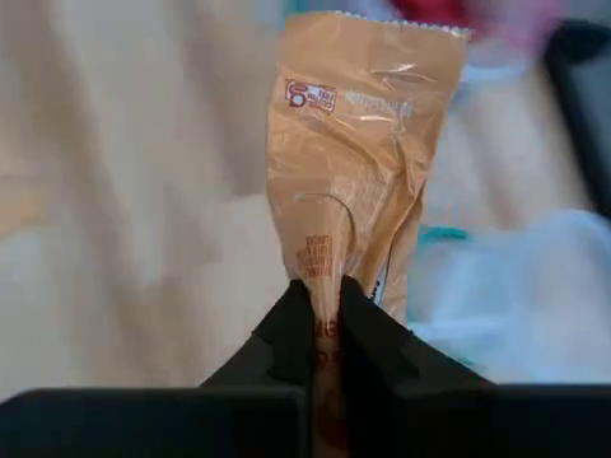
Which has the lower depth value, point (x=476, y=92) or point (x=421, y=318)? Point (x=421, y=318)
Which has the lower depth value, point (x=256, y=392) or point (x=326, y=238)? Point (x=256, y=392)
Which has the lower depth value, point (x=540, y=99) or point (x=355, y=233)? Point (x=355, y=233)
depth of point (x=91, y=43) 233 millimeters
